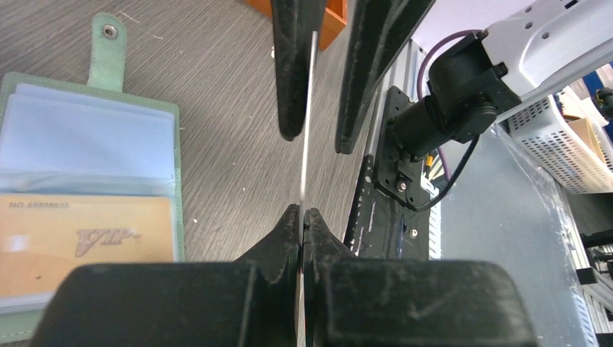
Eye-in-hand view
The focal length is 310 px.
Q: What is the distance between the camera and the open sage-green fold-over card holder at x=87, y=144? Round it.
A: Roughly 8 inches.
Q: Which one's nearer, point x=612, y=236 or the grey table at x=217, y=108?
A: The grey table at x=217, y=108 is nearer.
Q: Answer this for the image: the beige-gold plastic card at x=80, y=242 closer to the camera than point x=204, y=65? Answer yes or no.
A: yes
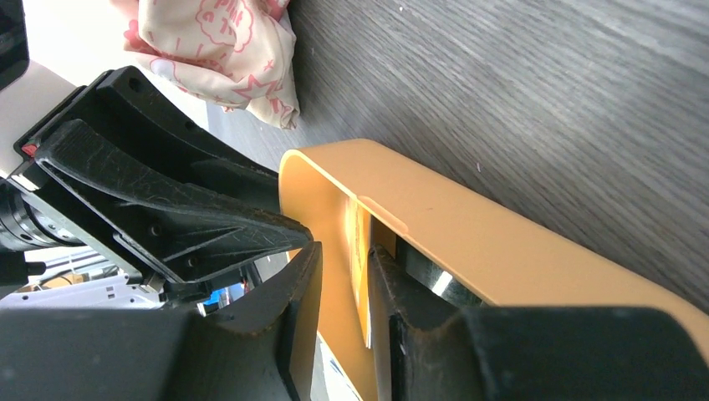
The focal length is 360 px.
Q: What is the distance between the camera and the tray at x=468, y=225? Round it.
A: Roughly 4 inches.
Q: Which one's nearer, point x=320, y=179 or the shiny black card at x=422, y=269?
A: The shiny black card at x=422, y=269 is nearer.
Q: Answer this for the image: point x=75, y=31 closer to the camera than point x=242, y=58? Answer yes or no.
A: no
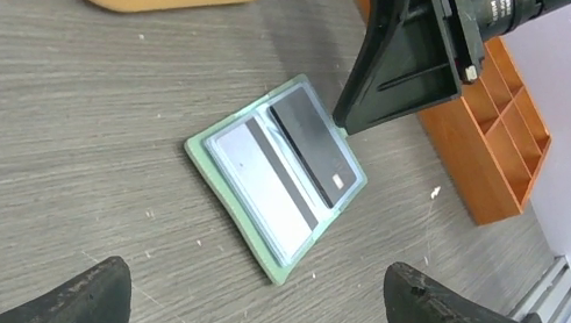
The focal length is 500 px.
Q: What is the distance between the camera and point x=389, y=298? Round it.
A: Roughly 6 inches.
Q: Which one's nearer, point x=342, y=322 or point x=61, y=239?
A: Point x=61, y=239 is nearer.
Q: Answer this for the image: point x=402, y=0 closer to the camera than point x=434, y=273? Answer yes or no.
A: yes
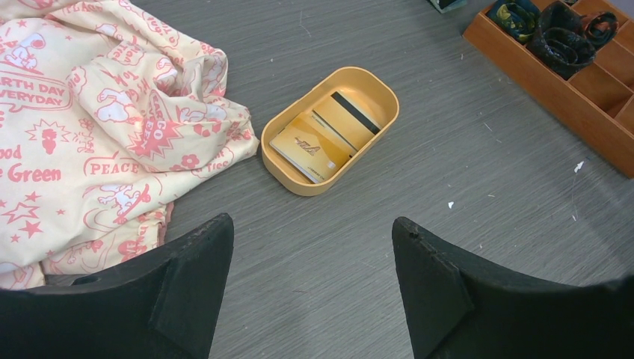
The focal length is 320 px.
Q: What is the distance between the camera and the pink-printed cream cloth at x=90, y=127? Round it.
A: Roughly 13 inches.
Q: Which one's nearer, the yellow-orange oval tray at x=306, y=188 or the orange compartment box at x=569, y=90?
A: The yellow-orange oval tray is nearer.
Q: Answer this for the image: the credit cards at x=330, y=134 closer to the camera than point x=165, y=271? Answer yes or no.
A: no
